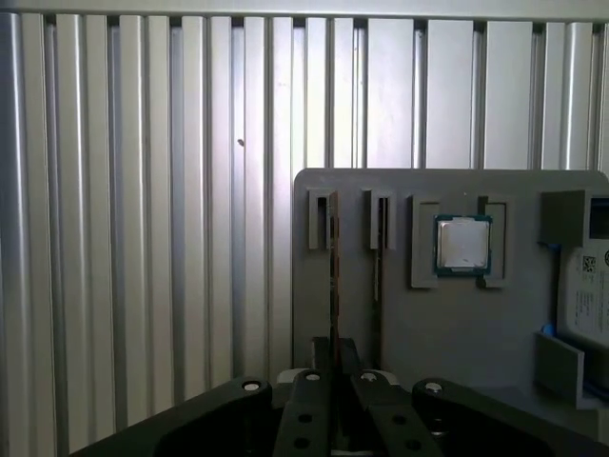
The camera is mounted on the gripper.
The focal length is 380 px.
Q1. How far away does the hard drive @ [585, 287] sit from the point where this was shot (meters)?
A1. roughly 0.213m

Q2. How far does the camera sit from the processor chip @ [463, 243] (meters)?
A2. roughly 0.227m

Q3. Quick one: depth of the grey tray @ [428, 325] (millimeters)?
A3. roughly 241mm

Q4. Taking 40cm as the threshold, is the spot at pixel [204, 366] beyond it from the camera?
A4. nope

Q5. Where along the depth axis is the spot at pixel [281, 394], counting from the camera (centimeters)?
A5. roughly 11.3cm

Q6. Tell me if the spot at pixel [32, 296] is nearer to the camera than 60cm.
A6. yep

